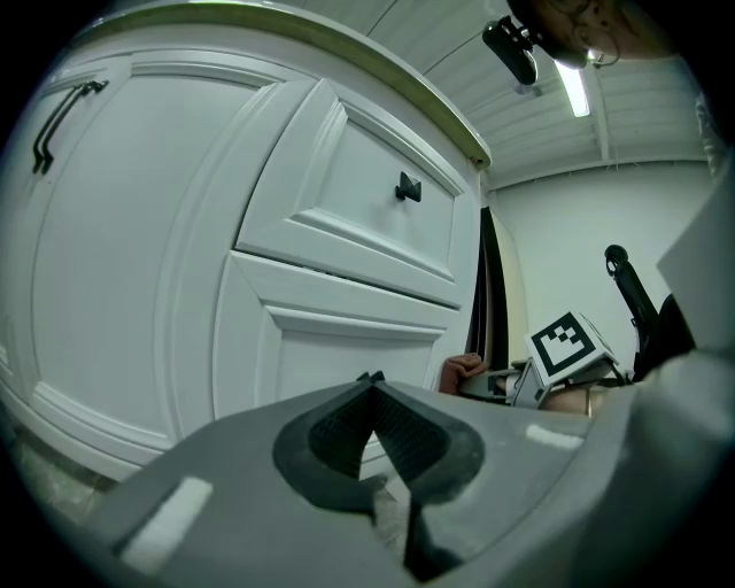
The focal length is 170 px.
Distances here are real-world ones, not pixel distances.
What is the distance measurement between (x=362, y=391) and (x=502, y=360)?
1.88 meters

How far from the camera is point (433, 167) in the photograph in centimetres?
20.5

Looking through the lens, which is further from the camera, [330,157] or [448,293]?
[448,293]

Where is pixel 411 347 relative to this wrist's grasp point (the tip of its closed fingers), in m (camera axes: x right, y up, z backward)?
(0.045, -0.013, -0.097)

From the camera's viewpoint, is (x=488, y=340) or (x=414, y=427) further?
(x=488, y=340)

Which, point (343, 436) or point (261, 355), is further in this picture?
point (261, 355)

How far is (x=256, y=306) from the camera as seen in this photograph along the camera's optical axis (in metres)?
0.11

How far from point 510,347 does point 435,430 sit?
6.107 feet

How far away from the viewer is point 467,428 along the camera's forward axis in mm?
52

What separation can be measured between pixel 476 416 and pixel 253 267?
6.21 inches

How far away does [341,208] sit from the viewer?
150 mm

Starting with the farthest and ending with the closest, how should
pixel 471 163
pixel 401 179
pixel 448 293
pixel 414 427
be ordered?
pixel 471 163 → pixel 448 293 → pixel 401 179 → pixel 414 427

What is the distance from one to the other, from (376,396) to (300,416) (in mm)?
50

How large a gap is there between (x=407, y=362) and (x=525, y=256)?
2.77 metres

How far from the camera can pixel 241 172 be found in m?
0.10

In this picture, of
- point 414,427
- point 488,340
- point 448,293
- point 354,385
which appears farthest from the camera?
point 488,340

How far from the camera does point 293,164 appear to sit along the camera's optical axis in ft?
0.39

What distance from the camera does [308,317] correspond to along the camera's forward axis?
13.4cm

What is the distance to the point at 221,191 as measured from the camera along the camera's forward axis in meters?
0.09

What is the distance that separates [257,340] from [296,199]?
0.379 feet

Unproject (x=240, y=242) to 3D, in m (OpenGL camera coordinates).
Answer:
(-0.093, 0.037, -0.106)

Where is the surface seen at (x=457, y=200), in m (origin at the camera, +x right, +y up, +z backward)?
(0.143, 0.152, -0.242)

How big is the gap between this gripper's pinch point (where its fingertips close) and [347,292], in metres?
0.07

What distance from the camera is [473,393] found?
0.19 m

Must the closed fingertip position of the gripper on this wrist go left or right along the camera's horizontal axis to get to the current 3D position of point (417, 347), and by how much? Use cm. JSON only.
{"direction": "right", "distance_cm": 5.4}

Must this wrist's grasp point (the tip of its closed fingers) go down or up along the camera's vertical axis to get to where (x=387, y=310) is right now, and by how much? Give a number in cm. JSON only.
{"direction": "up", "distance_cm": 3.6}

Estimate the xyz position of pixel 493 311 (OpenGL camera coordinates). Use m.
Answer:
(1.242, -0.176, -1.512)
